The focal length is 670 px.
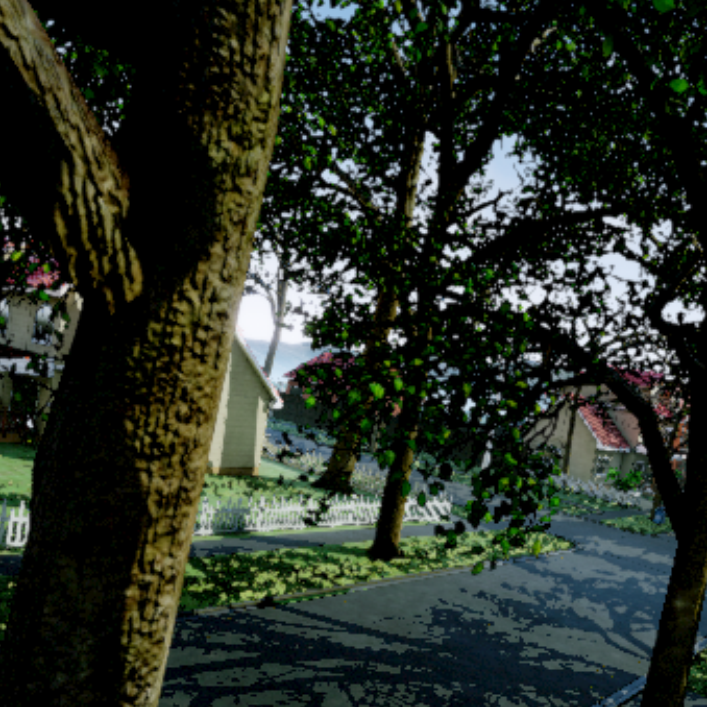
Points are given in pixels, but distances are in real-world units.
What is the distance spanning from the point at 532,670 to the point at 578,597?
6.72 metres

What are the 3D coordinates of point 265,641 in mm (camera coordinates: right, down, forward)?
(-1693, 5647, 12470)

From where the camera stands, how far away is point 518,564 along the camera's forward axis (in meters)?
21.9

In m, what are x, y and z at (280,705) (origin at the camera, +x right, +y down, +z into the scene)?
(-1.16, 5.64, 10.05)

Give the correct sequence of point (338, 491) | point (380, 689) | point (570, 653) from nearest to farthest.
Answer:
point (380, 689), point (570, 653), point (338, 491)

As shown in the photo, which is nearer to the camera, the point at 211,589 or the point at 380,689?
the point at 380,689

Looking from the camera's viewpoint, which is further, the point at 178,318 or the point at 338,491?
the point at 338,491

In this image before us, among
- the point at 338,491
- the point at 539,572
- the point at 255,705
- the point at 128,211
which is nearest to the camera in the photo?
the point at 128,211

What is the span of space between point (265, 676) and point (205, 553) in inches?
258

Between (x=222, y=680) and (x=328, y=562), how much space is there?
307 inches

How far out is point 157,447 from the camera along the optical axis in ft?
7.12

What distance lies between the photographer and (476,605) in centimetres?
1660

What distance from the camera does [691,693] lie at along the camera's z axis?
42.1 ft

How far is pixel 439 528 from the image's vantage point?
21.4 ft

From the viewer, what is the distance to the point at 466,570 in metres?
20.1

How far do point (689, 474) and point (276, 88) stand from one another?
1004cm

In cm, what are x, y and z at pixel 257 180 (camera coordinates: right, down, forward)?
(-32, -57, 240)

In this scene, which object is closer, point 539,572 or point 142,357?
point 142,357

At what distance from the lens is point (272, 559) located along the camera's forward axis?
1753cm

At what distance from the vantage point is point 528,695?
11.7 m

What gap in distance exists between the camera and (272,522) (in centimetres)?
2146

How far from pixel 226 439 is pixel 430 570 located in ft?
39.1

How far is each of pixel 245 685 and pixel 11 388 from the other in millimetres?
24559
